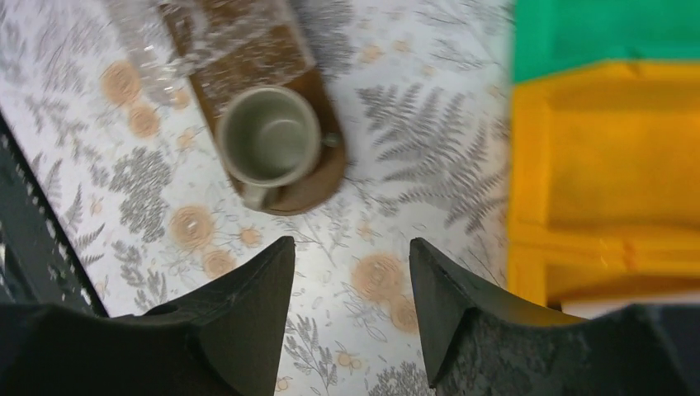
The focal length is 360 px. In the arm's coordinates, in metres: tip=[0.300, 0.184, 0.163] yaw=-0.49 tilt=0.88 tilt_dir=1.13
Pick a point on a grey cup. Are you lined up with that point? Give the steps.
Grey cup: pixel (268, 129)
Going straight down, the gripper lands at: (364, 224)
Offset right in the image ≈ -0.071 m
Offset up in the image ≈ 0.076 m
Image right, in the arm's axes = (cos(yaw), sin(yaw)) = (cos(-0.49), sin(-0.49)) = (0.882, -0.471)
Image up, in the arm's axes = (-sin(yaw), cos(yaw)) = (0.471, 0.882)
Move = offset right × image right + offset up × image up = -0.071 × (0.882, -0.471) + 0.076 × (0.471, 0.882) = (-0.027, 0.100) m
New position = tip + move = (0.300, 0.184) + (-0.027, 0.100) = (0.273, 0.284) m
Distance to move = √((-0.027)² + 0.100²) = 0.104 m
Lined up (within 0.02 m)? 0.104 ≥ 0.02, so no
